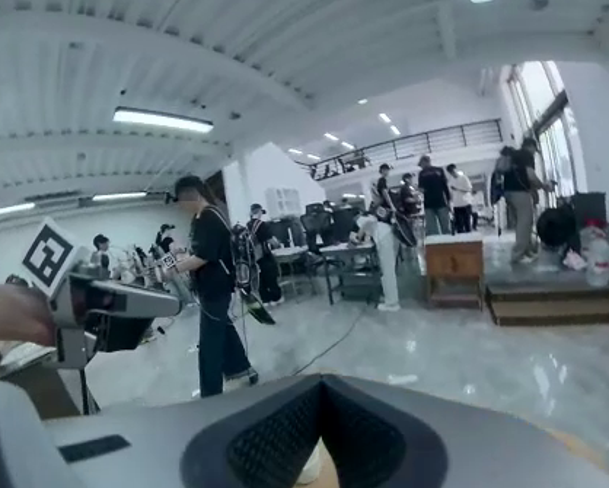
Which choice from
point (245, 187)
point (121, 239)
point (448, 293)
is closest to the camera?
point (448, 293)

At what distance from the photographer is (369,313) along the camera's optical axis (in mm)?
2428

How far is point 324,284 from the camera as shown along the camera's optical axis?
3706mm

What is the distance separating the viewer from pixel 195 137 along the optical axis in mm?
3297

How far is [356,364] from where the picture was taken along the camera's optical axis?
1.55 m

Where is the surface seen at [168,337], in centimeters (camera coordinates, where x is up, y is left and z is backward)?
(-125.1, 190.3, -261.1)

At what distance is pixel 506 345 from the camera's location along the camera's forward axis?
1209 millimetres

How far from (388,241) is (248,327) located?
2.04m

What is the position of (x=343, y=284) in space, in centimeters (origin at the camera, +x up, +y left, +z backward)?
(-60.3, -57.2, -315.7)

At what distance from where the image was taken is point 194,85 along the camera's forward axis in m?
2.05

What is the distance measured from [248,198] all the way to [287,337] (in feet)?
8.35

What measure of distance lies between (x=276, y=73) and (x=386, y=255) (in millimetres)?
2458

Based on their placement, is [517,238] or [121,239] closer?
[517,238]

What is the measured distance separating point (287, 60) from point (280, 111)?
1.10 m

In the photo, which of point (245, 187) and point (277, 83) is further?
point (245, 187)

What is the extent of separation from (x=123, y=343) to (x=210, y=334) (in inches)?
48.98

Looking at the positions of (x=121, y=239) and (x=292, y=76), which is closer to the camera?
(x=292, y=76)

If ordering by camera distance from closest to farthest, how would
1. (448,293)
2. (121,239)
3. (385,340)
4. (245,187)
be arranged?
(385,340)
(448,293)
(245,187)
(121,239)

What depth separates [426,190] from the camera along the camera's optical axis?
322.5 centimetres

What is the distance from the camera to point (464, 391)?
0.98m

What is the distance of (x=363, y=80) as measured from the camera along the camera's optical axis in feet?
7.87

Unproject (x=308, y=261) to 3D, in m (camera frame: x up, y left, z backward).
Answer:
(-0.308, -0.063, -3.851)

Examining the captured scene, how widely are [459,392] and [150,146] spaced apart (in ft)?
14.84
